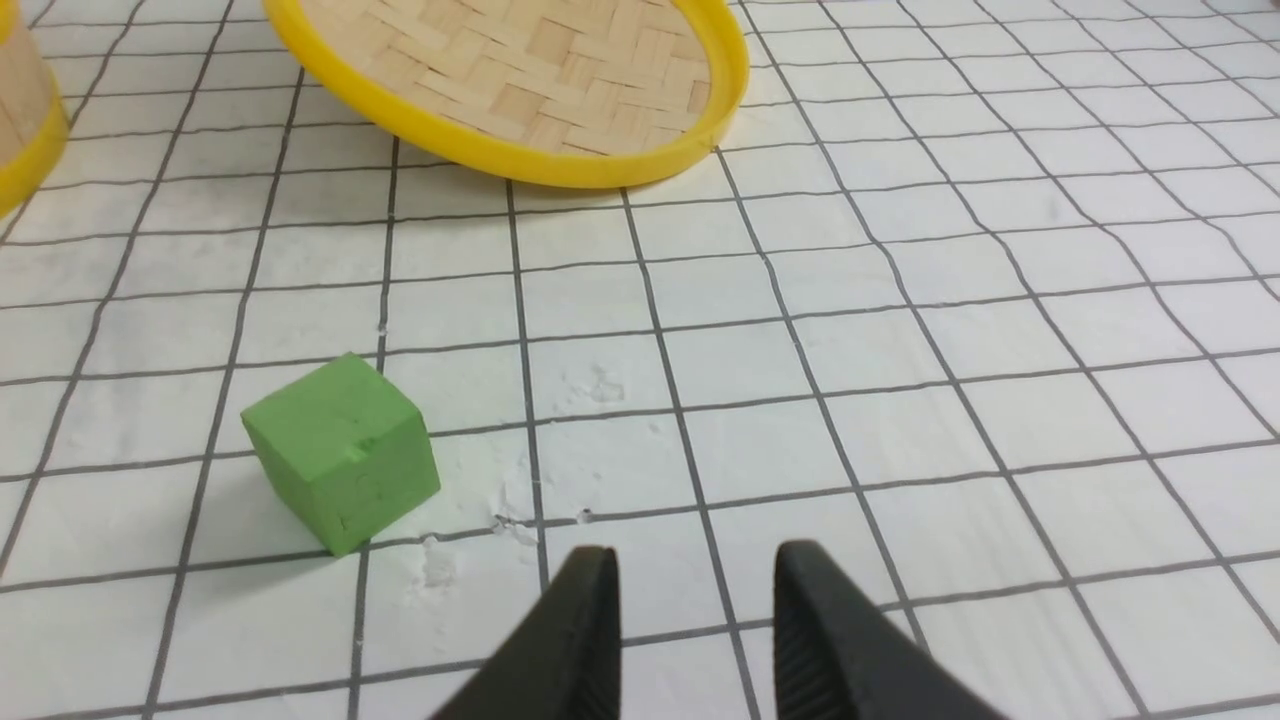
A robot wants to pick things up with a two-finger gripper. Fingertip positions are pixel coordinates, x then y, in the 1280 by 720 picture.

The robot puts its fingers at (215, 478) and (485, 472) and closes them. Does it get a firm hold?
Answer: Yes

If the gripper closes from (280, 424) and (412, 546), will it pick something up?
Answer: Yes

